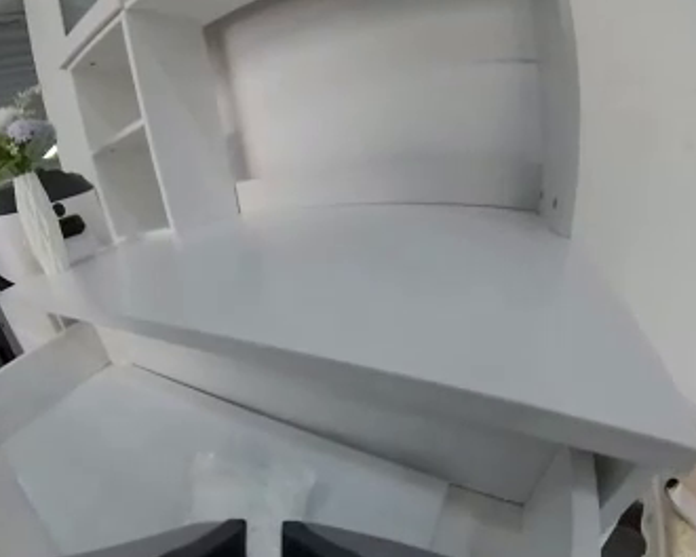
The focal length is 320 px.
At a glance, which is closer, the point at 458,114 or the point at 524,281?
the point at 524,281

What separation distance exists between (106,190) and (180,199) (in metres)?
0.273

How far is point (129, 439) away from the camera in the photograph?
231mm

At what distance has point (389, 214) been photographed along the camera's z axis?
0.566 metres

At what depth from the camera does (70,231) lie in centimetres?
95.1

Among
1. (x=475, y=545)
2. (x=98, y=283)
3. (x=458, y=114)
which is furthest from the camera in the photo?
(x=458, y=114)

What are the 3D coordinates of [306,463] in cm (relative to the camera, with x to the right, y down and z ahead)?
(-2.7, 14.0, 21.5)

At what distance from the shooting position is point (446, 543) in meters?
0.157

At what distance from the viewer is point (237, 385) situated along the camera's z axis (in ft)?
0.887

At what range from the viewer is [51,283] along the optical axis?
41.1cm

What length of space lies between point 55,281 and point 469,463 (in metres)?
0.638

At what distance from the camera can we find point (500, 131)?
0.603 meters

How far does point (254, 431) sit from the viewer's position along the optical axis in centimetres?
24.7

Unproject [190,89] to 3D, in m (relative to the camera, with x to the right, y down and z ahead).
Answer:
(-0.328, -0.454, 0.663)

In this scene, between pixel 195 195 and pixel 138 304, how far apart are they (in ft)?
1.715

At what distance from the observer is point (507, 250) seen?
33.9cm

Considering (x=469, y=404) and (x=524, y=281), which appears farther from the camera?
(x=524, y=281)

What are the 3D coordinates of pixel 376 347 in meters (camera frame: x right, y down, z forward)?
(0.015, 0.034, 0.159)

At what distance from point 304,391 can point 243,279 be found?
0.381 feet

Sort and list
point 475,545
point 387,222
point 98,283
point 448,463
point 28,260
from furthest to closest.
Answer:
point 28,260 > point 387,222 > point 98,283 > point 448,463 > point 475,545

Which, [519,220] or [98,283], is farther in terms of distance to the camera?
[519,220]

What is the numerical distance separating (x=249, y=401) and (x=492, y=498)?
0.715 feet

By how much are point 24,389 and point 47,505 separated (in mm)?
187
